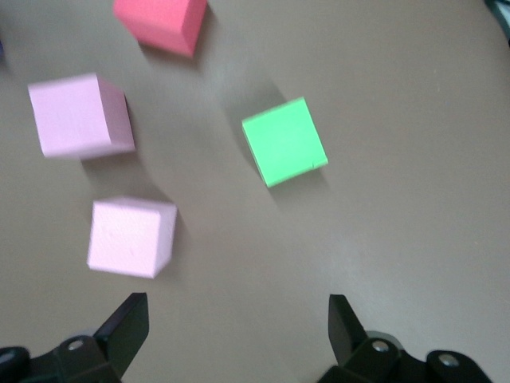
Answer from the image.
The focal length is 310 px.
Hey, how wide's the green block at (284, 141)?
6.0 cm
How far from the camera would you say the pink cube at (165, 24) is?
26.7 cm
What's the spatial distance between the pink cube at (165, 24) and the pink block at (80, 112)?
10.7 cm
